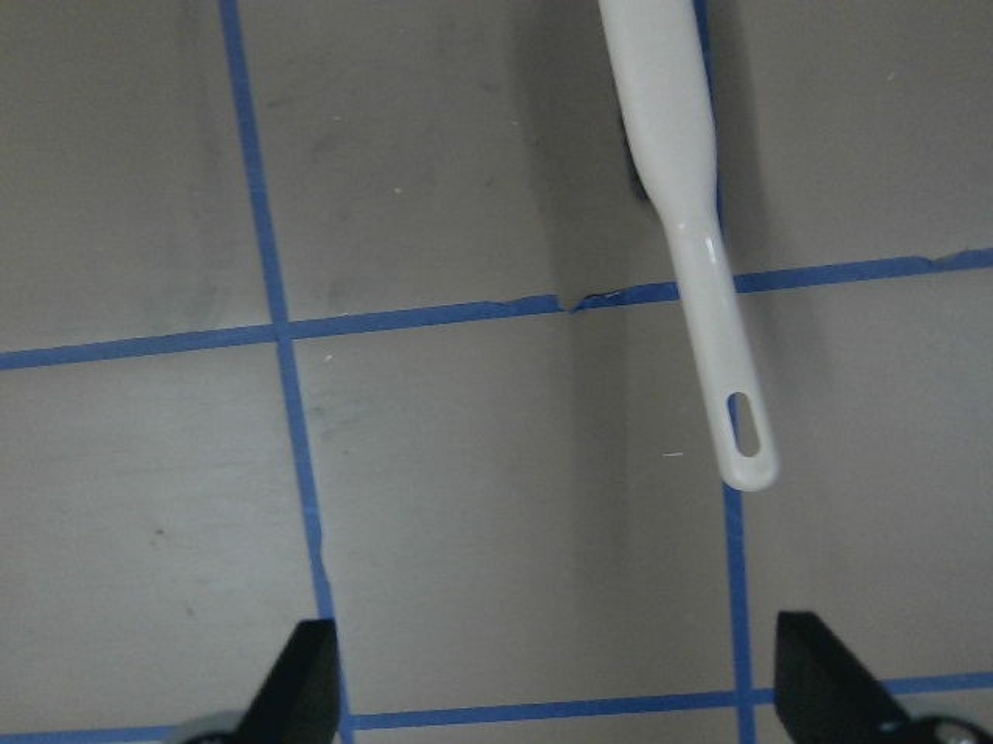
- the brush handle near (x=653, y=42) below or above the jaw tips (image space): above
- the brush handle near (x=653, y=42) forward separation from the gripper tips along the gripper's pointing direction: 165 millimetres
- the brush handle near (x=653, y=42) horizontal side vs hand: right
